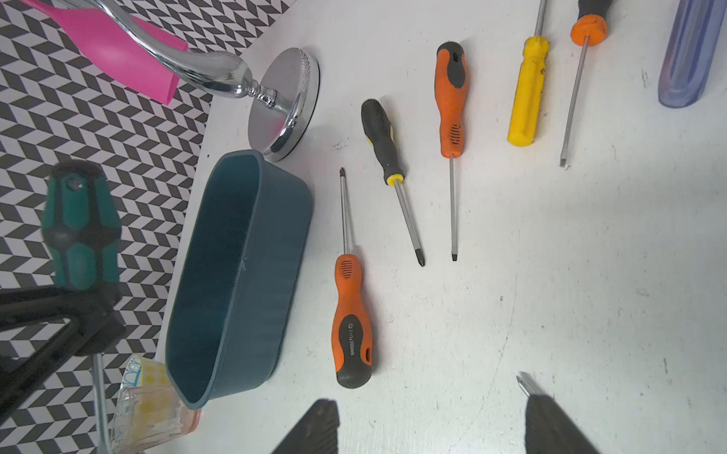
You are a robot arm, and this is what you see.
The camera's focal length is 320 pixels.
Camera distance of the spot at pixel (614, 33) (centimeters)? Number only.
16.6
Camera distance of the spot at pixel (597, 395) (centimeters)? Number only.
14.2
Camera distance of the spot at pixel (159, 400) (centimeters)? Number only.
43.9
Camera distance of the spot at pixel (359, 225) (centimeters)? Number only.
29.8
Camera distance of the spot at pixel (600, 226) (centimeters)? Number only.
15.4
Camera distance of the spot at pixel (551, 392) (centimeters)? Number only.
15.8
